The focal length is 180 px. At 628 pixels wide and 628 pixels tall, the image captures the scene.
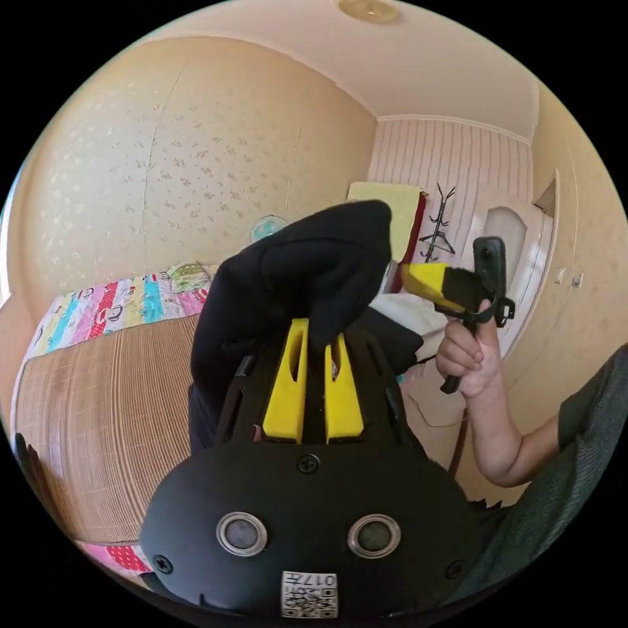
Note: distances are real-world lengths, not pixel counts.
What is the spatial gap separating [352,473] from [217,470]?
0.137 feet

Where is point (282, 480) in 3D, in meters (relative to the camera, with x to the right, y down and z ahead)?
(-0.010, 0.046, 0.041)

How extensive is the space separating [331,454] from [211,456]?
3.9cm

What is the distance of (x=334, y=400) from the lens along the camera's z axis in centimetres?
7.0

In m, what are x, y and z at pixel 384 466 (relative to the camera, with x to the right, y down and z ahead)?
(0.021, 0.045, 0.043)

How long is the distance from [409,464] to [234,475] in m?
0.054

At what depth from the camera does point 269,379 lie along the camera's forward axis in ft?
0.260

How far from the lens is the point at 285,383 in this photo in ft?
0.252

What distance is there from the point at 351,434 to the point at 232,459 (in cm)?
4.2

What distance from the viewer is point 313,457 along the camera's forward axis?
4.7 centimetres

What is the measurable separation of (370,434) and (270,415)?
0.126 ft

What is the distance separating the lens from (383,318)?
765 millimetres

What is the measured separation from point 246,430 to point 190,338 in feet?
2.837

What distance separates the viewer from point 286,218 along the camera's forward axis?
5.933 feet

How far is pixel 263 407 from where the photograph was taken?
0.067 m

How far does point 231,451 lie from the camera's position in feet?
0.153

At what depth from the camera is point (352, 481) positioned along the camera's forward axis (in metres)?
0.040

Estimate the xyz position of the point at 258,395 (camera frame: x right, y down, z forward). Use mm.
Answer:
(-25, 32, 72)
